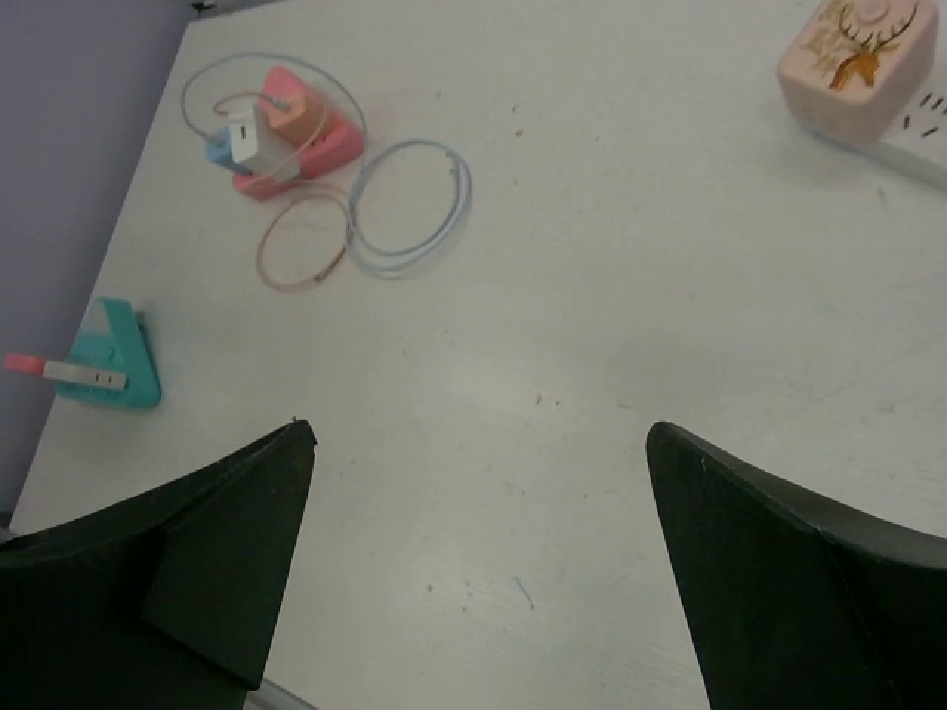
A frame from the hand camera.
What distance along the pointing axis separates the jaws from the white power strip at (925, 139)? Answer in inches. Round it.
about 9 in
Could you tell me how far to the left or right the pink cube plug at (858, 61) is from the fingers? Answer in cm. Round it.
19 cm right
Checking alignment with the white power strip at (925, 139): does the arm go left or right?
right
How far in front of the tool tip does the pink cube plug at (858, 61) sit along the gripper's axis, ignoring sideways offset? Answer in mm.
about 228 mm
